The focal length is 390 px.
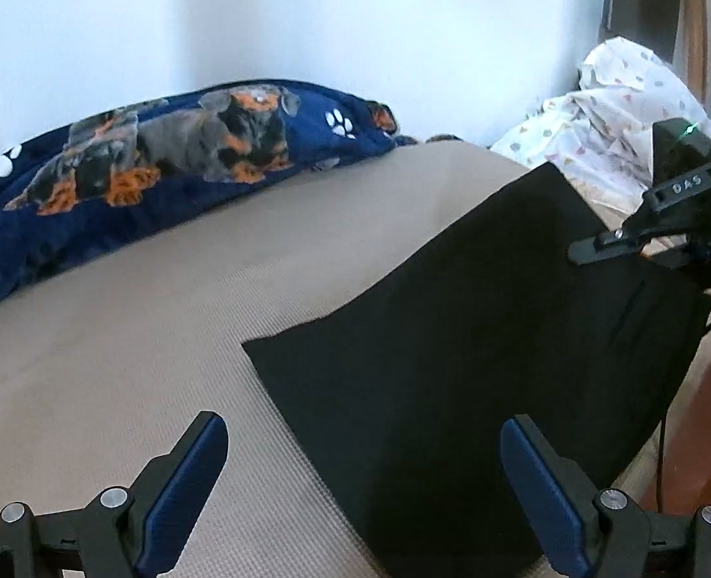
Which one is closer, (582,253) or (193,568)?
(193,568)

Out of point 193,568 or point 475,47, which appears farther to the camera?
point 475,47

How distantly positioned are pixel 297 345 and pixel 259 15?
0.573m

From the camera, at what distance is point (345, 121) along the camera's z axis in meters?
0.641

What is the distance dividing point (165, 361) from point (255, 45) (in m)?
0.546

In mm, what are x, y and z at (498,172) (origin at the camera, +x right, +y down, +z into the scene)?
(257, -212, 660)

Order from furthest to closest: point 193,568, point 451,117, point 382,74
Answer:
point 451,117 > point 382,74 > point 193,568

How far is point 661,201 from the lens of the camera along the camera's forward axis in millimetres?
181

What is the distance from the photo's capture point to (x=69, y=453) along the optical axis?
232 mm

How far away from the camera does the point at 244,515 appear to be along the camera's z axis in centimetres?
21.4

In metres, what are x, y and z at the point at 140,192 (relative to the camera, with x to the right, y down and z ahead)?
(-0.278, -0.127, 0.445)

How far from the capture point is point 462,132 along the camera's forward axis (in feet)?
3.039

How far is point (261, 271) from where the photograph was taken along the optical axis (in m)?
0.417

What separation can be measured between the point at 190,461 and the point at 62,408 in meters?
0.287

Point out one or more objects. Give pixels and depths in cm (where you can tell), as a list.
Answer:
- beige bed (117, 362): 30.9 cm
- black pants (474, 381)

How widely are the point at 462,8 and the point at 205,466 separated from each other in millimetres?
975

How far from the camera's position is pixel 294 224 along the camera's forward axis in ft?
1.630

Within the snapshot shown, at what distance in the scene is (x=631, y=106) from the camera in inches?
30.90
